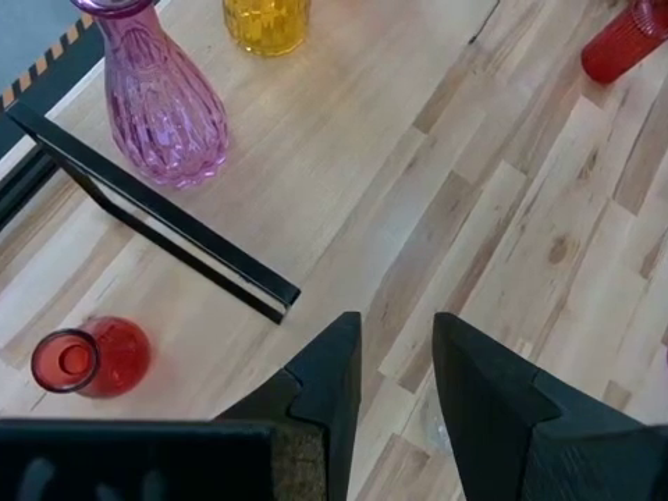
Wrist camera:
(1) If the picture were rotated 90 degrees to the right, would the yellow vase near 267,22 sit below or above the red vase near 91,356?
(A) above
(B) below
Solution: (B) below
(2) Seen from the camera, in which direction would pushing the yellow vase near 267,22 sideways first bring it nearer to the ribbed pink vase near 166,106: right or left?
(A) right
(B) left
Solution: (B) left
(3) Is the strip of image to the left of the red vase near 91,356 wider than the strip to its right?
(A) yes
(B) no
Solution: (B) no
